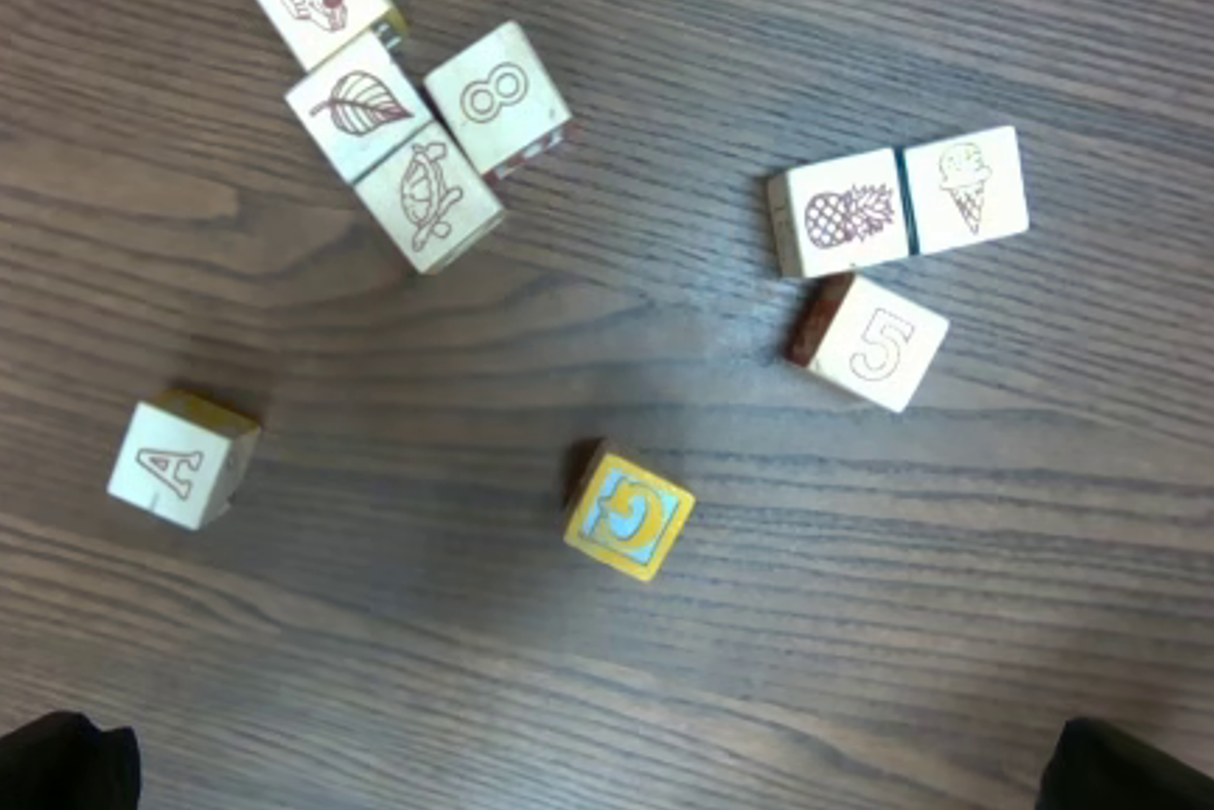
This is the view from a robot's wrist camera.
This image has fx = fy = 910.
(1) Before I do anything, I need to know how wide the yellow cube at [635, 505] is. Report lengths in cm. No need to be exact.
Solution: 3 cm
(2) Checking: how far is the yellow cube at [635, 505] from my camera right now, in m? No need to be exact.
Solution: 0.27 m
